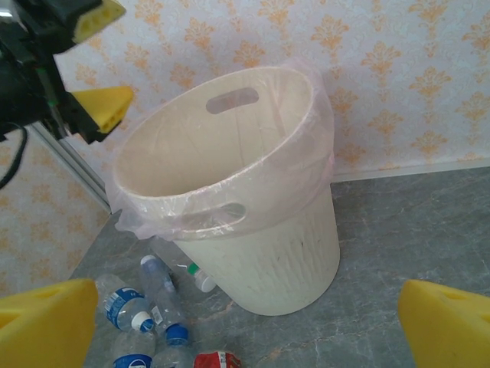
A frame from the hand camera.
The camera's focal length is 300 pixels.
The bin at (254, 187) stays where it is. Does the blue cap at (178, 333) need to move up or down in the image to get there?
up
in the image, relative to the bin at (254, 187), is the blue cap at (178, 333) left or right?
left
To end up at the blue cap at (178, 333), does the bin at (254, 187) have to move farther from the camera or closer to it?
farther
